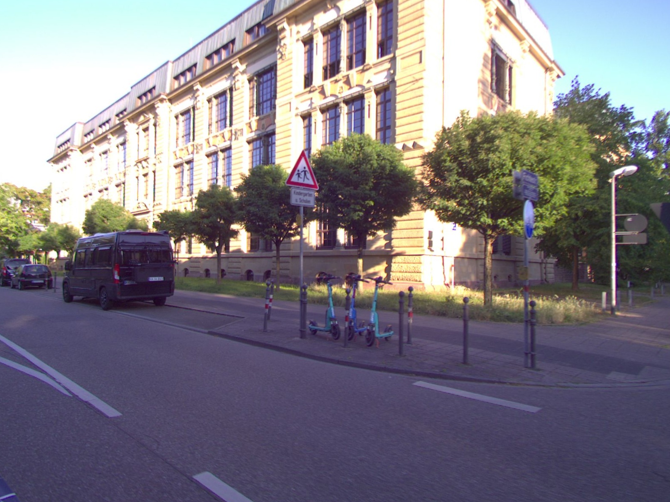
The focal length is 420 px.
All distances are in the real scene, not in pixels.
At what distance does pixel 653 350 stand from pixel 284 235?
12929mm

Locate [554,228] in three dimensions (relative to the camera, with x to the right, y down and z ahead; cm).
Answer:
(606, -61, 1215)

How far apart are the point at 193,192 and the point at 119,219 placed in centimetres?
1022

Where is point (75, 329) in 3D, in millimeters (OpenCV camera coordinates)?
(-6472, 1902, 10127)

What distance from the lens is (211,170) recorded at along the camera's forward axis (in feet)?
115

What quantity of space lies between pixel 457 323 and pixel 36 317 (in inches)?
486

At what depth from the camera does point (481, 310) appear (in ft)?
41.4

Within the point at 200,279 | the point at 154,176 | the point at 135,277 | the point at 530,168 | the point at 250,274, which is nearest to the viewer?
the point at 530,168

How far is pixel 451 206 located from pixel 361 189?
325 cm

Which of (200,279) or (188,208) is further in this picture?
(188,208)

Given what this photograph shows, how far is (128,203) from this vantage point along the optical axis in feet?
141

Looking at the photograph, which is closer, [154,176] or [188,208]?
[188,208]

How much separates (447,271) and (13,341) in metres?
17.9

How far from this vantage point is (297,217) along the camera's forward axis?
60.0 ft

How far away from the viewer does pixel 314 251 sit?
80.0 ft

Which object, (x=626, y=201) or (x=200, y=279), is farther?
(x=200, y=279)

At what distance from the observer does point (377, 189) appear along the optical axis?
47.8 ft

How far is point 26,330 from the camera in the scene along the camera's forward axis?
958cm

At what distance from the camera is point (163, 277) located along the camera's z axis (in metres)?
13.0

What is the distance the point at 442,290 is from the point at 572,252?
941cm

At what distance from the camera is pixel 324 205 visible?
15.1 m

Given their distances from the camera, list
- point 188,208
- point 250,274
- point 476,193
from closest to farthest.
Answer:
1. point 476,193
2. point 250,274
3. point 188,208

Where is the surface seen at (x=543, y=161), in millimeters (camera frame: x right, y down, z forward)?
(5266, -2211, 11079)
